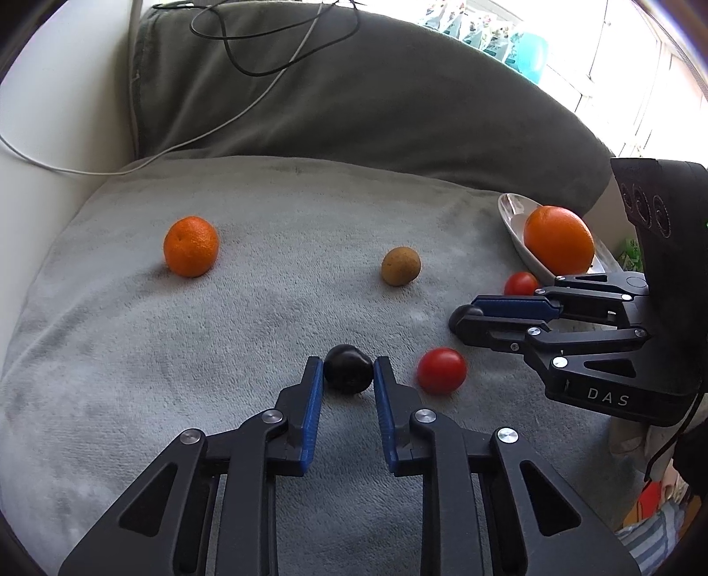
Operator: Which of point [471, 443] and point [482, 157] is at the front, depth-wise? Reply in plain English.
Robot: Should be point [471, 443].
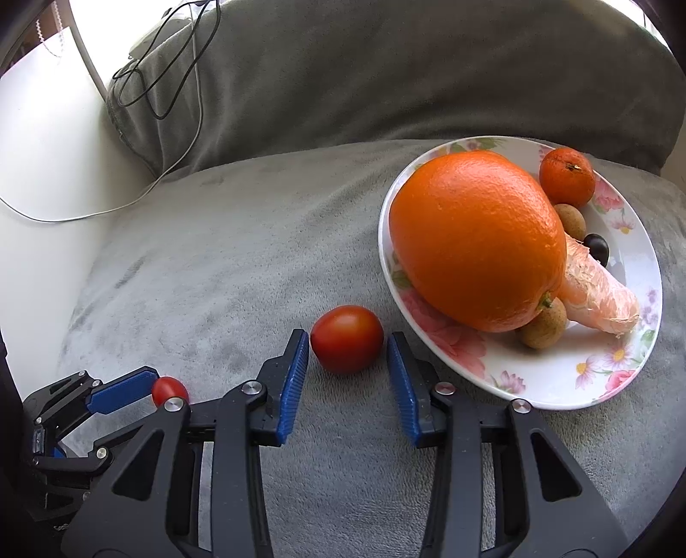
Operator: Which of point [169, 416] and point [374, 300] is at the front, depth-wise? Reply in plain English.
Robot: Should be point [169, 416].
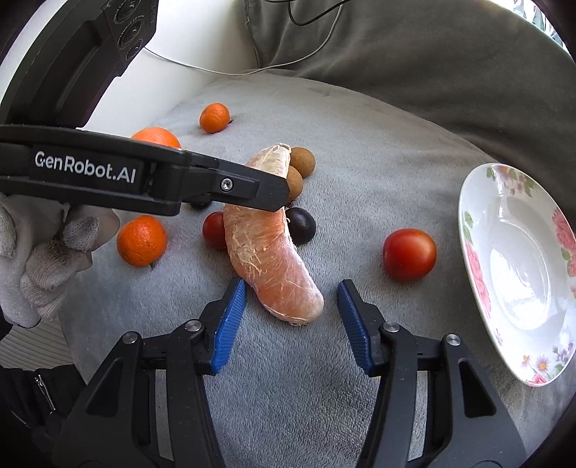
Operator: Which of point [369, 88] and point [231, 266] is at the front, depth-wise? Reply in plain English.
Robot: Should be point [231, 266].
